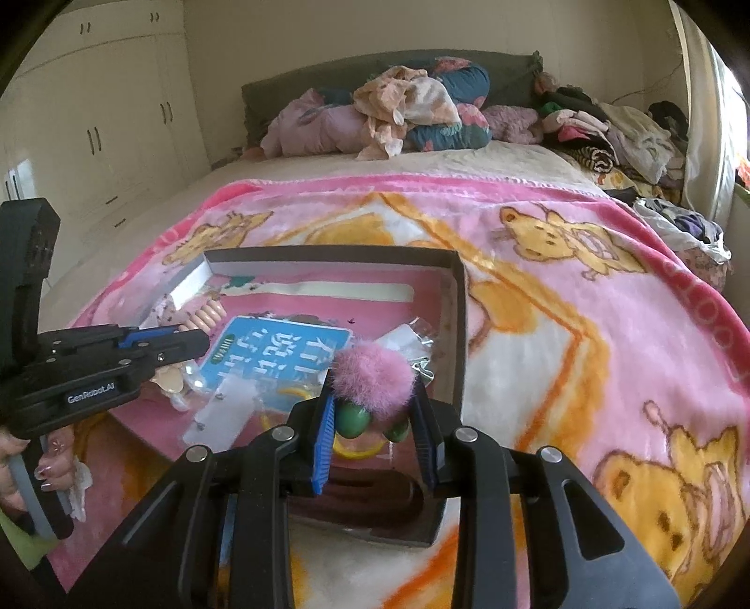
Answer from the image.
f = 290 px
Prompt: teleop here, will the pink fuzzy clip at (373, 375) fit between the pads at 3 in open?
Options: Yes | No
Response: Yes

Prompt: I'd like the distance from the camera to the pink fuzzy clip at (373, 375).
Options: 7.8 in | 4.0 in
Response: 4.0 in

